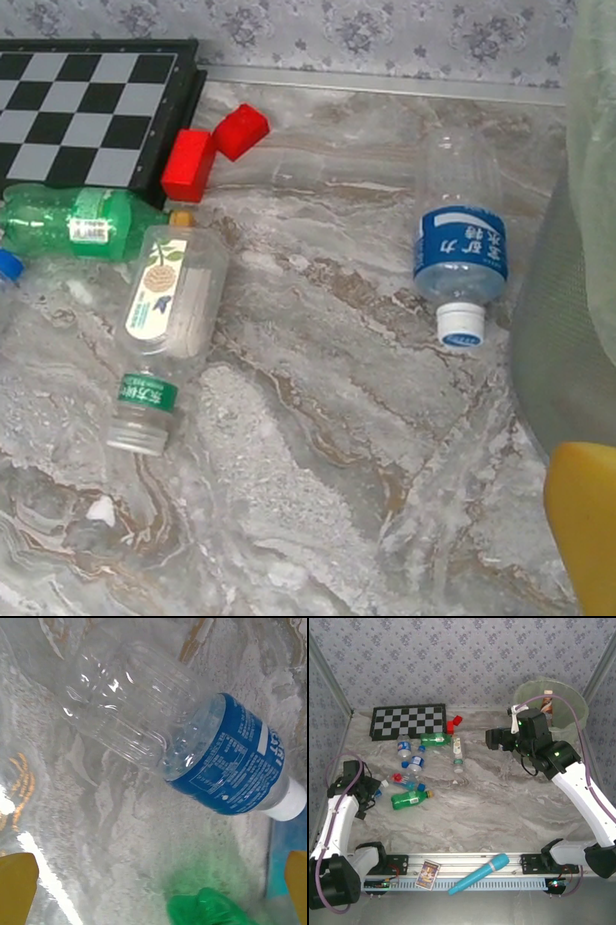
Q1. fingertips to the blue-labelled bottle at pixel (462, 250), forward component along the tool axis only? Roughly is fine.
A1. 11 inches

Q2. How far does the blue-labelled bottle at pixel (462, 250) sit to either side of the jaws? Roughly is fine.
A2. right 6 inches

